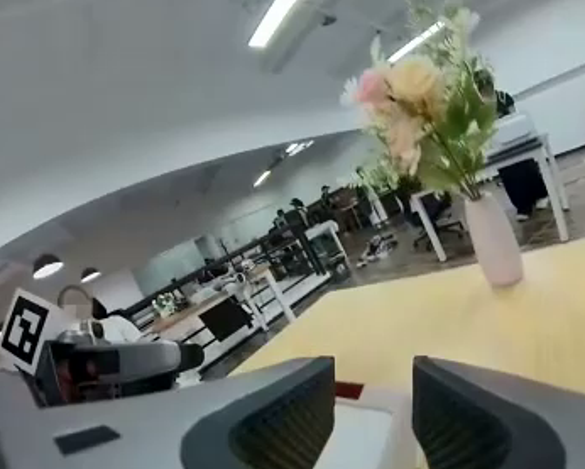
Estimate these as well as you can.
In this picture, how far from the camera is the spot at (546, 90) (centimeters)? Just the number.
298.3
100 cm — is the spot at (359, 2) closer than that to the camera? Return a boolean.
false
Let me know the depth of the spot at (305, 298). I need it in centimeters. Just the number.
357.4
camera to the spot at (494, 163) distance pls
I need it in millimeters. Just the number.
1470
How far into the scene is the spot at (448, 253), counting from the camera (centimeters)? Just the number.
235.9
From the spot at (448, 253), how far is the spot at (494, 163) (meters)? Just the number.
1.180
